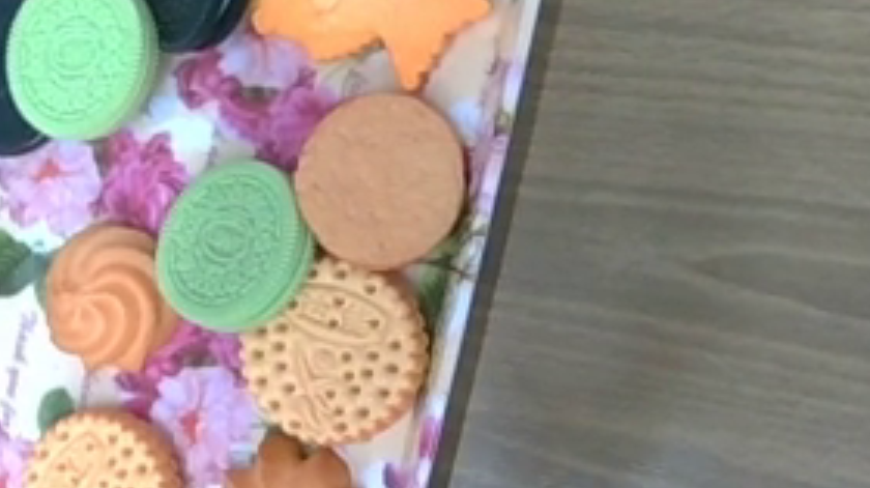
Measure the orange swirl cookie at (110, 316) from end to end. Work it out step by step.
Physical size ≈ 3.9 cm
Edge pixels: (85, 232), (127, 369)
Size in pixels = sqrt((127 - 85)^2 + (369 - 232)^2) = 143 px
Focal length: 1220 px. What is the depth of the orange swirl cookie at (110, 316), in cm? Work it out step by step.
Depth = focal length * physical size / size in pixels = 1220 * 3.9 / 143 = 33.3 cm
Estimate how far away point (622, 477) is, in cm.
29.1
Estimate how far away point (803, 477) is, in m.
0.275
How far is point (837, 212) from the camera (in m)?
0.270
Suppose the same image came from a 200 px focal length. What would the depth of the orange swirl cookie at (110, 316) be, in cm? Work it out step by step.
Depth = focal length * physical size / size in pixels = 200 * 3.9 / 143 = 5.5 cm
